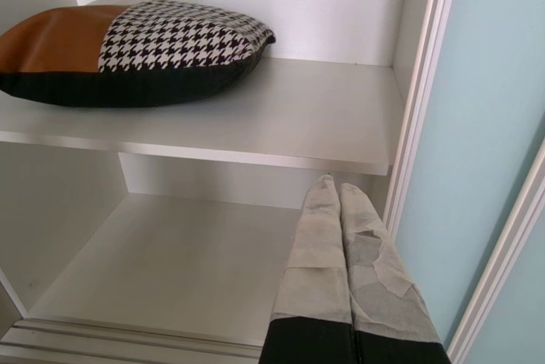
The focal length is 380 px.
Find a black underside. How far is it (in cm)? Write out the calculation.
Position in the image: (156, 87)
Edges: (16, 96), (251, 71)
Apparent size = √((251 − 16)² + (96 − 71)²) = 236 px
Actual size ≈ 38.4 cm
Distance from the camera = focal length × actual size ÷ apparent size = 380 × 38.4 ÷ 236 = 61.8 cm
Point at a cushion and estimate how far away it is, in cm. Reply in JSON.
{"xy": [159, 52], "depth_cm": 57.4}
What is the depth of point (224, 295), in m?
0.94
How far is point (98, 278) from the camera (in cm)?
95.9
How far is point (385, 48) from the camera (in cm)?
87.9
